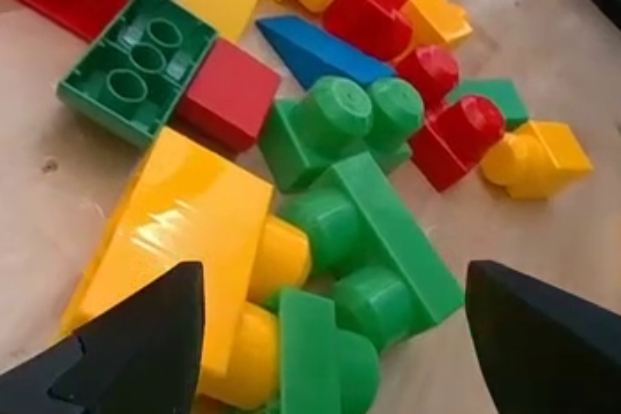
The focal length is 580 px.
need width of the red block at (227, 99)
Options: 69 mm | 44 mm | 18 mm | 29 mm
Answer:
29 mm
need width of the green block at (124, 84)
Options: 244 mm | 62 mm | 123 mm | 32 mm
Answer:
32 mm
